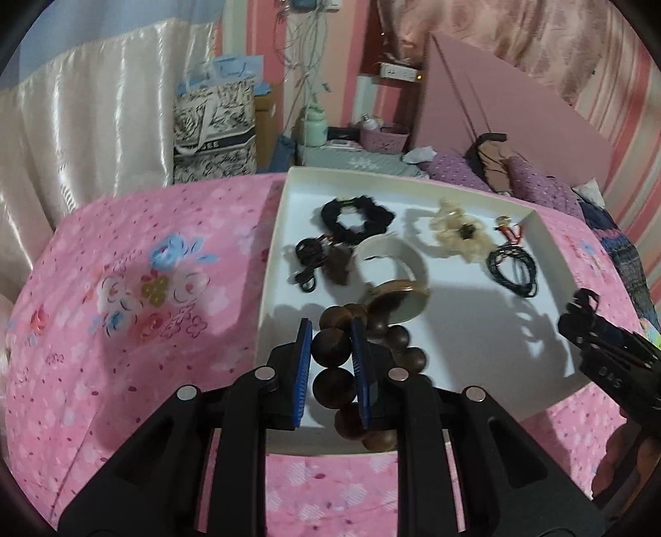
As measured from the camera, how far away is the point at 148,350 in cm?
14.1

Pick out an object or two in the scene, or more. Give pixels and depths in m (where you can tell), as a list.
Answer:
- pale curtain [82,136]
- black scrunchie [356,219]: 0.247 m
- brown wooden bead bracelet [332,386]
- white tray [482,330]: 0.186 m

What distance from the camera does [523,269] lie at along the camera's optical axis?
0.770 feet

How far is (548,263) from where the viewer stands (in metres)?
0.234

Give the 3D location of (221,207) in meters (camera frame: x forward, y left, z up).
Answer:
(0.230, 0.106, 0.055)

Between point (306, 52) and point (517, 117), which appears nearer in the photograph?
point (306, 52)

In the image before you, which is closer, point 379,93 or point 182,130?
point 182,130

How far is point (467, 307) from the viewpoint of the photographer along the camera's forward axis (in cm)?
19.9

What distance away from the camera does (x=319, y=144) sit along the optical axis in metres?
0.944

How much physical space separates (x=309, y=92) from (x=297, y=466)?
106.7cm

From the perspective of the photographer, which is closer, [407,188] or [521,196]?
[407,188]

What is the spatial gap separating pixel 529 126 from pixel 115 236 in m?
1.523

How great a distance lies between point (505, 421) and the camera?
4.7cm

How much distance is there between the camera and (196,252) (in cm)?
19.7

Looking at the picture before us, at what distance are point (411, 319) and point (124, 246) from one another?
275mm

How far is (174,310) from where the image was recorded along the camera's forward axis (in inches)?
6.49

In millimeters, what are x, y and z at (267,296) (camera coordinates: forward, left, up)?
(160, 40, -21)

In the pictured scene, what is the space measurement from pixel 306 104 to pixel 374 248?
92.1 cm
